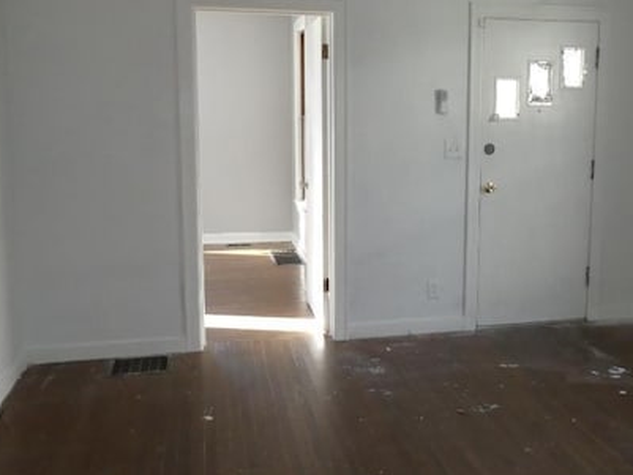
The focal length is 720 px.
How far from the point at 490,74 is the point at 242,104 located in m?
3.95

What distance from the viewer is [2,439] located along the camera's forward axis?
3336 millimetres

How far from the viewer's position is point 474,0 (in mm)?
4349

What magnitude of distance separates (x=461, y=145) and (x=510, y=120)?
377mm

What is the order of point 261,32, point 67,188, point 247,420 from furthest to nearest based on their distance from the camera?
point 261,32 → point 67,188 → point 247,420

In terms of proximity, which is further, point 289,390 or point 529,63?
point 529,63

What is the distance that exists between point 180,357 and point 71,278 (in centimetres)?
76

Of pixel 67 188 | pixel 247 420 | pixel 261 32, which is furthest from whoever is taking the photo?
pixel 261 32

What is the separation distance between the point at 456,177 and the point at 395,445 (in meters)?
1.97

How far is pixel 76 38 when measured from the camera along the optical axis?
13.2 feet

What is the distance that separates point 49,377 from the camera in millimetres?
4043

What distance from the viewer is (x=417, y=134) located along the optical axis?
4419 mm

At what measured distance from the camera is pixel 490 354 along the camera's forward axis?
13.9 ft

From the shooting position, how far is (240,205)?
8.02 m

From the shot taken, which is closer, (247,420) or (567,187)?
(247,420)

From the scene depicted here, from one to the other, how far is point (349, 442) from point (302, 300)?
2393mm

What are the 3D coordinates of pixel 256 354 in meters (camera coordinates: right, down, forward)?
(-0.35, 0.70, 4.35)

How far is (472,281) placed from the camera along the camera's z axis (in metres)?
4.64

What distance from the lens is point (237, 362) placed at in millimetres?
4223

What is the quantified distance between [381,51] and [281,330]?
1912 mm

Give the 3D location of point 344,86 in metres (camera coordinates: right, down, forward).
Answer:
(0.17, -0.91, 4.29)

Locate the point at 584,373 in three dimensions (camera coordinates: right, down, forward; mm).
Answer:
(1497, 758, 3904)
